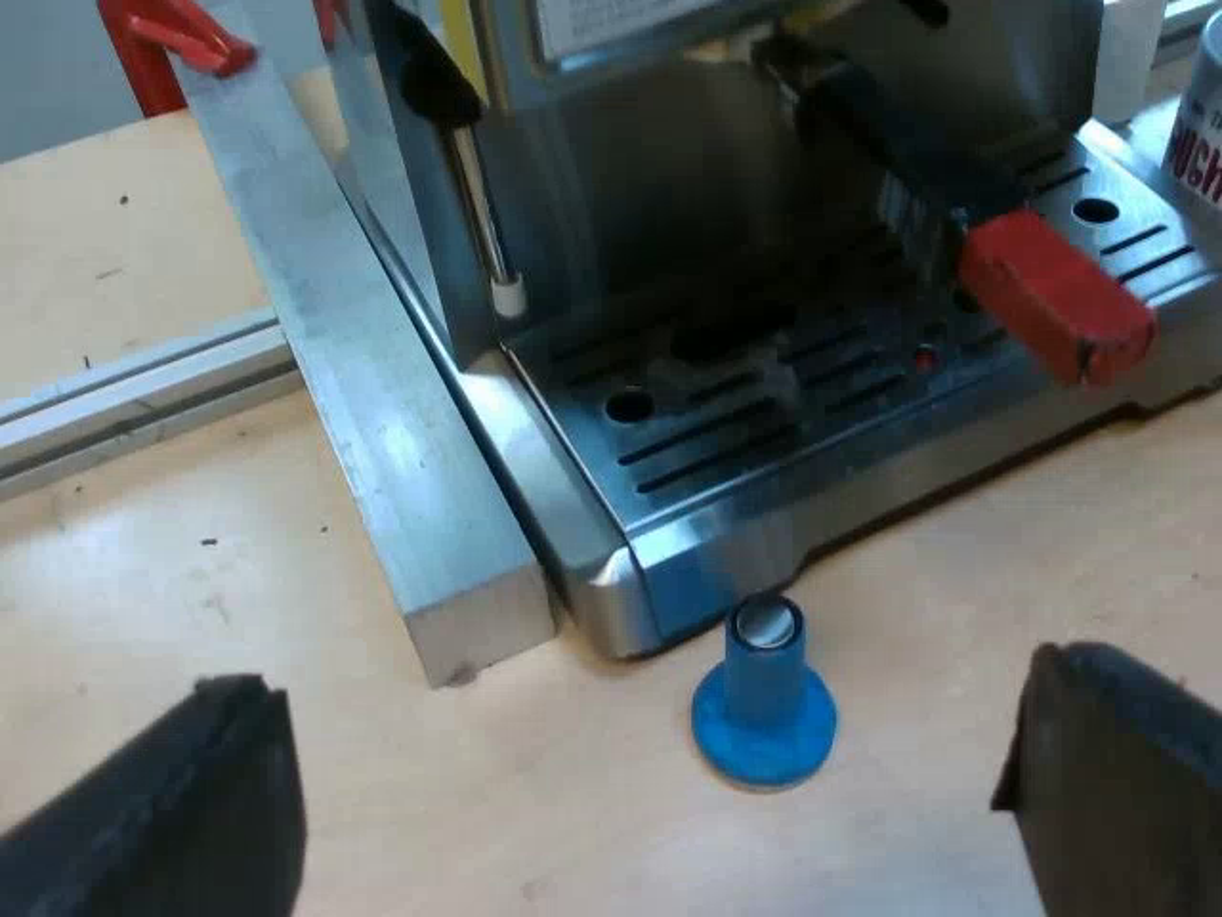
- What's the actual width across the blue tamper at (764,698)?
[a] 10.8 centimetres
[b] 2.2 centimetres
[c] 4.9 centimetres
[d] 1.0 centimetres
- c
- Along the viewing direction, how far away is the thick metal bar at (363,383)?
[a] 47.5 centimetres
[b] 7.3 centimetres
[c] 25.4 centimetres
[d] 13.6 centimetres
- a
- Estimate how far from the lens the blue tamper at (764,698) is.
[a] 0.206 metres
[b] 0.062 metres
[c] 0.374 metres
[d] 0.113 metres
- c
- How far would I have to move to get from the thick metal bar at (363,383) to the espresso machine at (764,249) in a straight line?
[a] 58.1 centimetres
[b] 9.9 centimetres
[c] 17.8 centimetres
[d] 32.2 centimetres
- c
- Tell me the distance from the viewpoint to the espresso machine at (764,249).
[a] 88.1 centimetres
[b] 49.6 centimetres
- b
